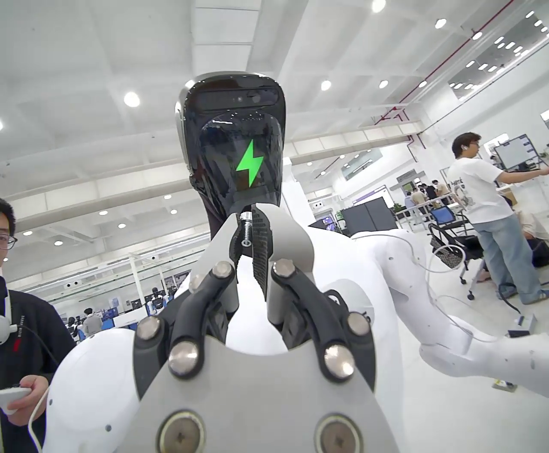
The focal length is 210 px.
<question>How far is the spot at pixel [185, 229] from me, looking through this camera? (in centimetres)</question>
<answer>671.9 centimetres</answer>
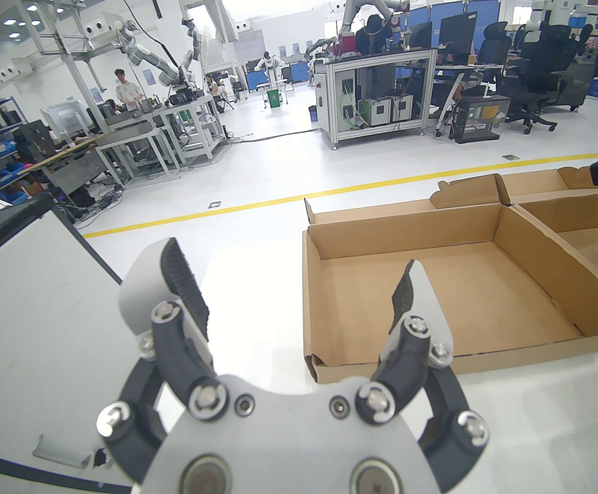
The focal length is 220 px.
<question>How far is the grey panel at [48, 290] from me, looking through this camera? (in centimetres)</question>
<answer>36.4 centimetres</answer>
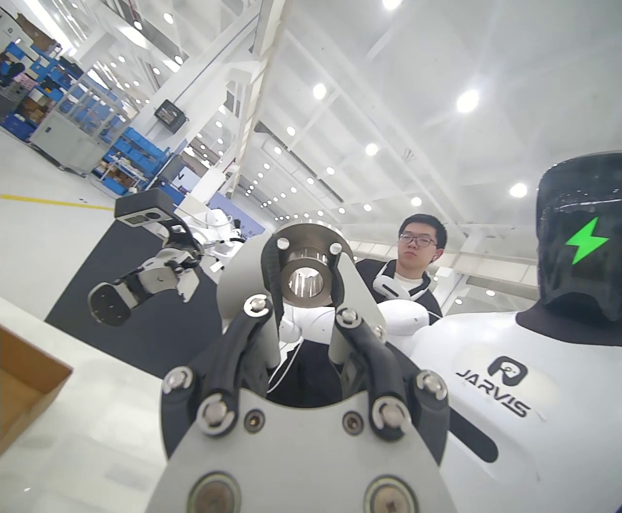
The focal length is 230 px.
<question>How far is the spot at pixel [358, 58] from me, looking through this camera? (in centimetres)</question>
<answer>329.1 centimetres</answer>
